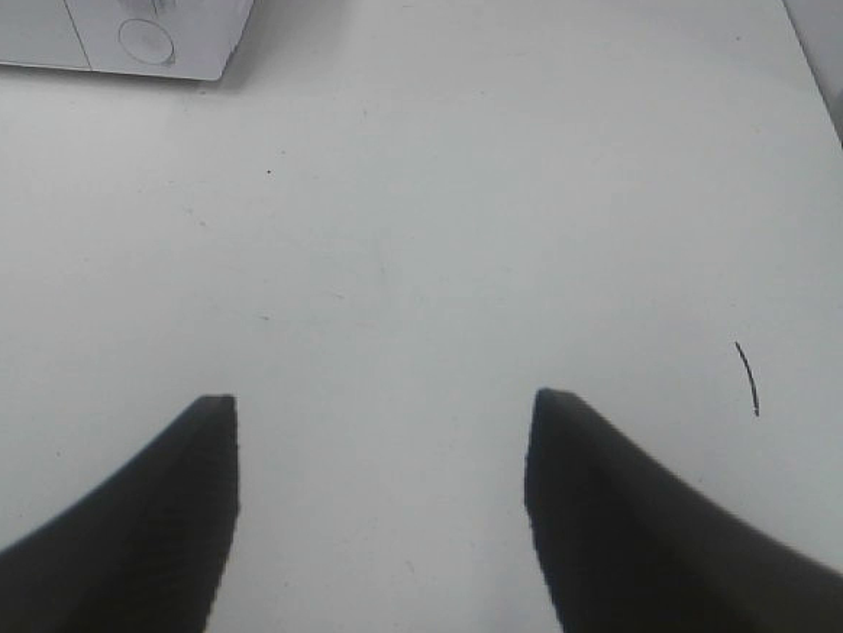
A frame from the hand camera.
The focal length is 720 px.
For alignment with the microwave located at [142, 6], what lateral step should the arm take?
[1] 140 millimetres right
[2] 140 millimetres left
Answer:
2
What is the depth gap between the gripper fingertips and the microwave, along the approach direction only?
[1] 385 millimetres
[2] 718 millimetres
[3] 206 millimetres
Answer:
1
